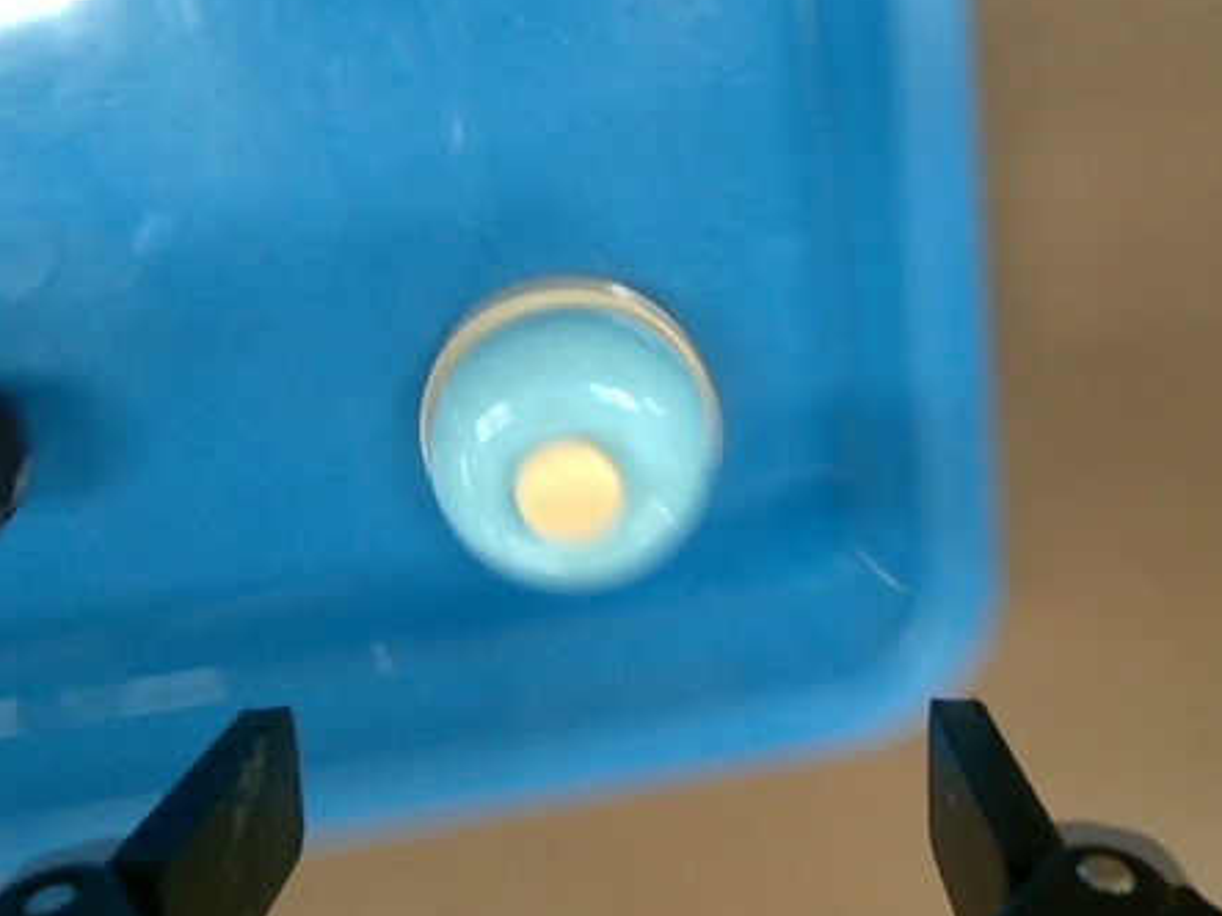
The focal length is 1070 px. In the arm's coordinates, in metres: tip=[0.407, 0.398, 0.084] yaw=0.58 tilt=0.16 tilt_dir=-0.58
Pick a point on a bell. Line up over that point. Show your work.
Bell: pixel (569, 437)
Spot straight below the gripper: (611, 562)
Error right in the image ≈ -0.008 m
Error up in the image ≈ 0.027 m
Image right, in the arm's axes = (cos(yaw), sin(yaw)) = (cos(0.58), sin(0.58)) = (0.836, 0.548)
Image up, in the arm's axes = (-sin(yaw), cos(yaw)) = (-0.548, 0.836)
Move = error right * image right + error up * image up = -0.008 * (0.836, 0.548) + 0.027 * (-0.548, 0.836) = (-0.021, 0.018) m
Goal = tip + move = (0.407, 0.398) + (-0.021, 0.018) = (0.386, 0.416) m
Length of the move = sqrt((-0.021)^2 + 0.018^2) = 0.028 m
Lined up before moving (within 0.02 m)? 0.028 >= 0.02, so no
